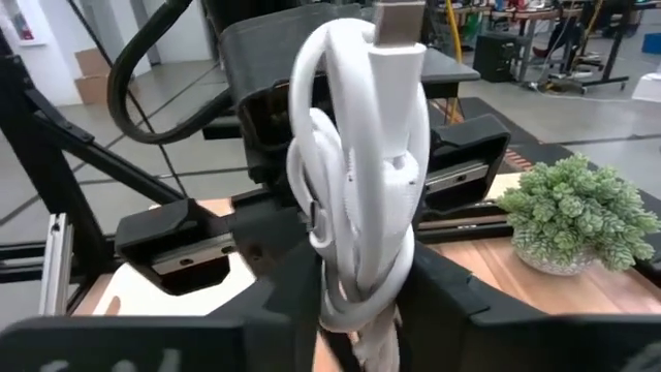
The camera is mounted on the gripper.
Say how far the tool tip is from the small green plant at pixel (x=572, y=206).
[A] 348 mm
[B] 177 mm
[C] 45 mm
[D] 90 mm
A
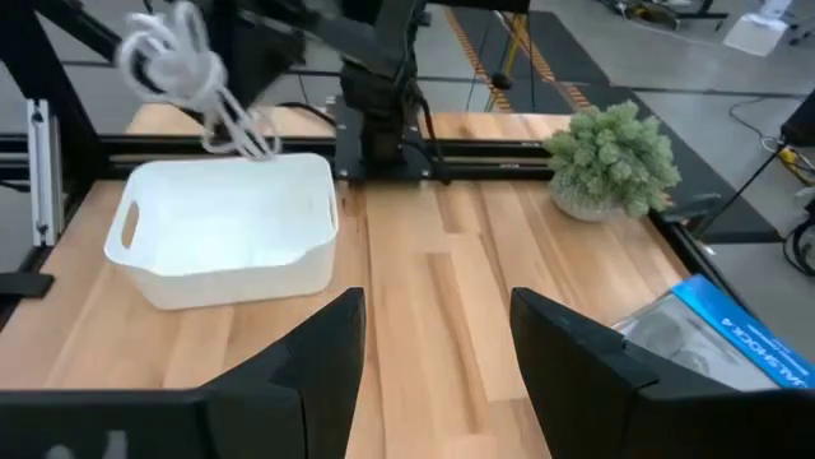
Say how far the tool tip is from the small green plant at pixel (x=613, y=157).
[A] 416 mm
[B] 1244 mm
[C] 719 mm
A
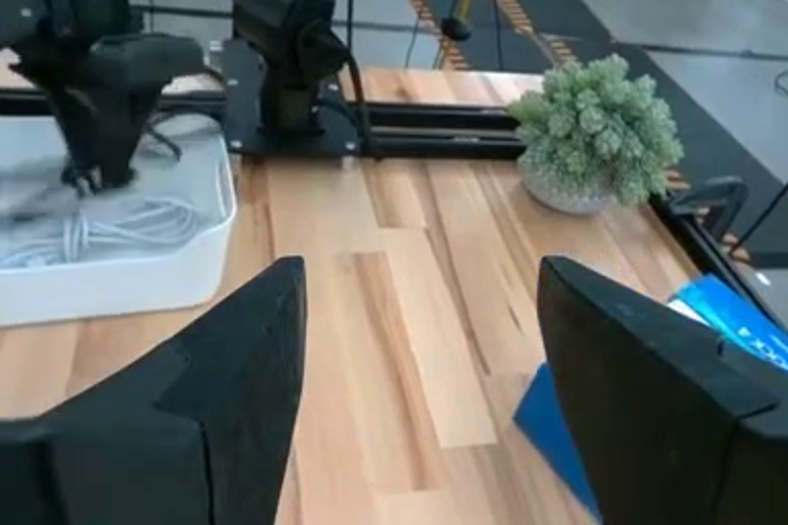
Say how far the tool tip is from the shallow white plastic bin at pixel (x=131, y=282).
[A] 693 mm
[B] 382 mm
B
